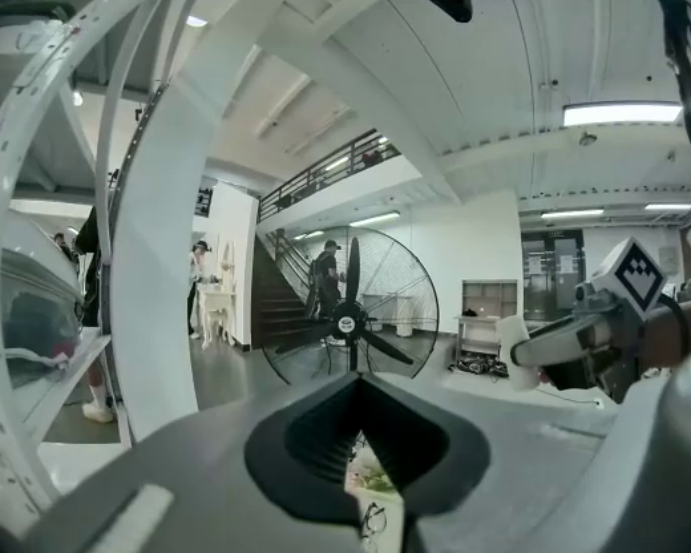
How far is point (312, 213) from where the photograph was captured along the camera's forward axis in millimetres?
3687

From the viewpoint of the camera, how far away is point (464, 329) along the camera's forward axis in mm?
2904

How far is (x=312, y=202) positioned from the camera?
367.4cm

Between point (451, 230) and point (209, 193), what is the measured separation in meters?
6.526

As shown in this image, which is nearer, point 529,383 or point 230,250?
point 529,383

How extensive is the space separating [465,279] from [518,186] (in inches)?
70.65

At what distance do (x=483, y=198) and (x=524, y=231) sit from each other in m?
2.359

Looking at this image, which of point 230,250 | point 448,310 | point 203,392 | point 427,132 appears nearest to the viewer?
point 203,392

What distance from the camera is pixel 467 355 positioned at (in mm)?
2793

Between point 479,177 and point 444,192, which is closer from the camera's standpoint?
point 479,177

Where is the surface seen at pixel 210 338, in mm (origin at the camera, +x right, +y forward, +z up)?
(-1864, 2440, -856)

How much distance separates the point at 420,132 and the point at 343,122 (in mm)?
4137

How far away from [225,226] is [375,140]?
289.9cm

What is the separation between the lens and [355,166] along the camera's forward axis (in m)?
3.314

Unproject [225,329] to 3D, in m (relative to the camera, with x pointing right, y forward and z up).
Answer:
(-1.736, 2.629, -0.760)

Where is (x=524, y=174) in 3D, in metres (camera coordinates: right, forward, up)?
(2.577, 2.102, 1.475)

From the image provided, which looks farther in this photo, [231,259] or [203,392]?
[231,259]

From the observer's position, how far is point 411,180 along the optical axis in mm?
2404

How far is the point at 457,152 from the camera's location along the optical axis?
76.90 inches

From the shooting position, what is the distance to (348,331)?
0.740 metres

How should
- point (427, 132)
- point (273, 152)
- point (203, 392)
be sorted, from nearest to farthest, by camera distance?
point (203, 392) < point (427, 132) < point (273, 152)

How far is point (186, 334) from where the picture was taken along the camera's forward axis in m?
0.489

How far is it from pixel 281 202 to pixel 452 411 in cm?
549.5
